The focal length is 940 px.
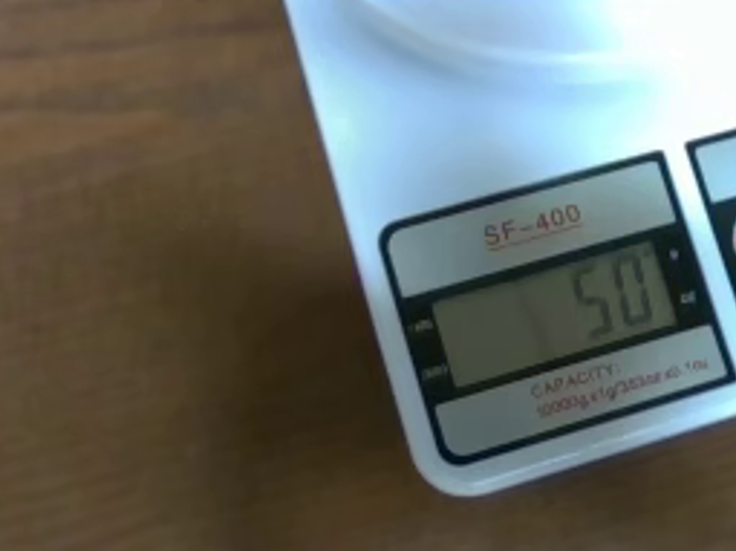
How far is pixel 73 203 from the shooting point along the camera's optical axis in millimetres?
247

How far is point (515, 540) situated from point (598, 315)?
5.4 cm

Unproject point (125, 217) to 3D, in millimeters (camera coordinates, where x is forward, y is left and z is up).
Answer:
(244, 57, 14)

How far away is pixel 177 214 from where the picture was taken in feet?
0.80

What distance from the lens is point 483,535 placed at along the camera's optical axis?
20.7 cm

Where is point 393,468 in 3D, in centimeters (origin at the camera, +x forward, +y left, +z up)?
(21.5, -0.6, -4.4)

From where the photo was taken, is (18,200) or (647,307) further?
(18,200)

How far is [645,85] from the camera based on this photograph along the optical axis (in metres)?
0.21

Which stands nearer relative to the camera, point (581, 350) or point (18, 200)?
point (581, 350)

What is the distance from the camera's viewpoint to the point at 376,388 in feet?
0.73

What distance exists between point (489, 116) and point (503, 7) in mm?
24

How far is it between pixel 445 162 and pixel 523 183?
1.8 centimetres

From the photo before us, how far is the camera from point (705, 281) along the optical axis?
0.20 meters

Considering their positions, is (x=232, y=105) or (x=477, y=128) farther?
(x=232, y=105)

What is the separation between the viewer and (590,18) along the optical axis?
203 millimetres

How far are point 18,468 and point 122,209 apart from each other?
66mm

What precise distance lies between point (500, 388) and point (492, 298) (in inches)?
0.78

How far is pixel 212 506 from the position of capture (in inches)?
8.57

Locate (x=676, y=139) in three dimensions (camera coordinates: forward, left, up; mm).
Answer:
(209, -71, 31)

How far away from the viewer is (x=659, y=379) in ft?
0.65

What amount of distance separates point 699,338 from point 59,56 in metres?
0.18
